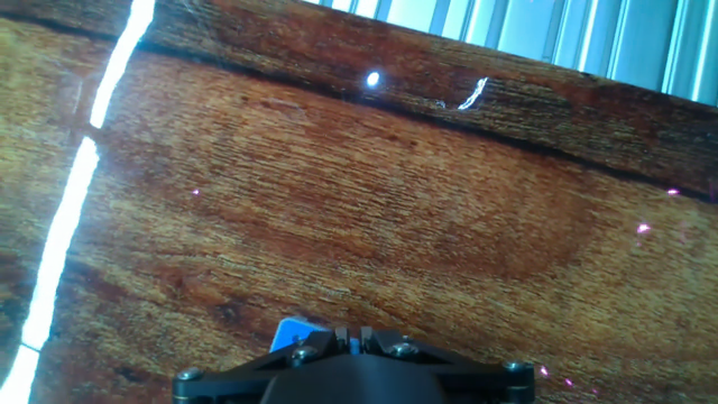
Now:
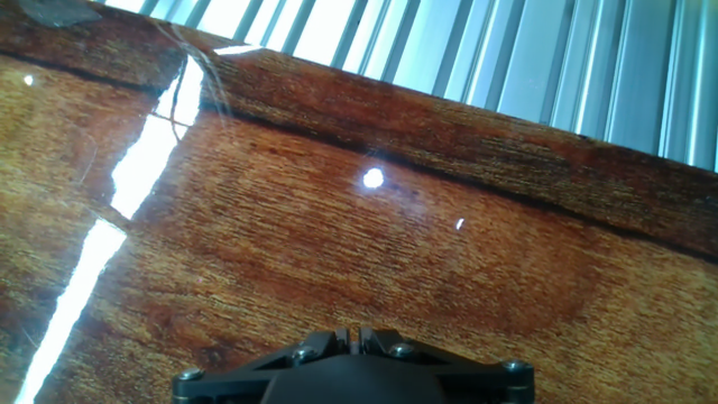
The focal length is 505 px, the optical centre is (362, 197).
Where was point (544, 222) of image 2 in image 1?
[543, 168]
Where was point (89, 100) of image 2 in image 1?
[66, 56]
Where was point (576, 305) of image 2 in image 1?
[571, 249]
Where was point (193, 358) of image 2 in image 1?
[209, 315]
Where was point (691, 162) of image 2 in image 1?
[695, 97]
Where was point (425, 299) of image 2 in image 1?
[426, 249]
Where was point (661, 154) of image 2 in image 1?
[665, 90]
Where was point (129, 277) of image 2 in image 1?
[136, 242]
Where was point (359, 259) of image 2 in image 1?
[360, 214]
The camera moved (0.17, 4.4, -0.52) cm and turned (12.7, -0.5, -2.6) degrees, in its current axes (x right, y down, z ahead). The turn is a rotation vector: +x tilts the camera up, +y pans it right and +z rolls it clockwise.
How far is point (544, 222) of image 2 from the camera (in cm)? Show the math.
In image 1: (543, 168)
Lens distortion: small
Without the rotation = (543, 168) rotated by (-12.7, 0.5, 2.6) degrees = (549, 289)
Parallax in y = 289 - 222 = 67 px
Pixels from centre = 289 - 197 = 92 px
Depth = (focal length * move down - pixels from centre * move ahead) / parallax = (505 * 4.4 - 92 * (-0.52)) / 67 = (2222 - (-47.84)) / 67 = 2269.84 / 67 = 33.9 cm
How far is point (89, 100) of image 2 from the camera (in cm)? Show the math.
In image 1: (66, 56)
Lens distortion: small
Without the rotation = (66, 56) rotated by (-12.7, 0.5, 2.6) degrees = (87, 159)
Parallax in y = 159 - 100 = 59 px
Pixels from centre = 159 - 197 = -38 px
Depth = (focal length * move down - pixels from centre * move ahead) / parallax = (505 * 4.4 - (-38) * (-0.52)) / 59 = (2222 - 19.76) / 59 = 2202.24 / 59 = 37.3 cm
